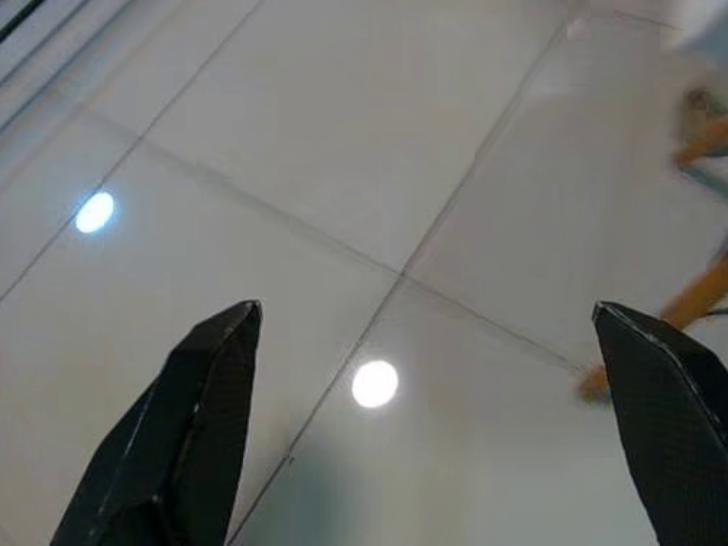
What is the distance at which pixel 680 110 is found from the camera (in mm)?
866

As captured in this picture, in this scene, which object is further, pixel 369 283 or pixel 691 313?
pixel 369 283

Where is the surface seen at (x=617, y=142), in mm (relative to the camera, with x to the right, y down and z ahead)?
(385, -199, 872)

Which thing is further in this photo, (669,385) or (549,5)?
(549,5)

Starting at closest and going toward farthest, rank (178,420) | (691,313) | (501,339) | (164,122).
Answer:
(178,420), (691,313), (501,339), (164,122)

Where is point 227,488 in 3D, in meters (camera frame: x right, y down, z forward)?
(-0.019, 0.030, 0.085)

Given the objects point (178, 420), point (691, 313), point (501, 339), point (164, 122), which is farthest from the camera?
point (164, 122)

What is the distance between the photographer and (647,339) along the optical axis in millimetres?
92

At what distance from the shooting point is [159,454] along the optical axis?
7.2 centimetres

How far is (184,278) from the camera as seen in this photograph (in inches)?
37.31

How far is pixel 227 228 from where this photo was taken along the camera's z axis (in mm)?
980

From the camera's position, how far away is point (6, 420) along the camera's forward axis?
0.887 meters

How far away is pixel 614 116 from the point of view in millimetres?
892

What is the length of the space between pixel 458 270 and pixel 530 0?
561 mm

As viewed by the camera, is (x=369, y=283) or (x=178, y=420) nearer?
(x=178, y=420)

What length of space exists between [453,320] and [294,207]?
1.086 feet

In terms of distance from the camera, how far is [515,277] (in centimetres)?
82.6

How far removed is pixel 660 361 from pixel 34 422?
0.971m

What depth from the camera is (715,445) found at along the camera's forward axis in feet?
0.239

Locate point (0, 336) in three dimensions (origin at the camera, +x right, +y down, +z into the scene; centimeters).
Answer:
(-57.9, 10.0, 96.0)

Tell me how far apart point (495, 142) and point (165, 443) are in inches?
36.06

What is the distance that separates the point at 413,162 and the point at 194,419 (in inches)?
35.60

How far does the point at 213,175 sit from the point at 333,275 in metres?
0.317
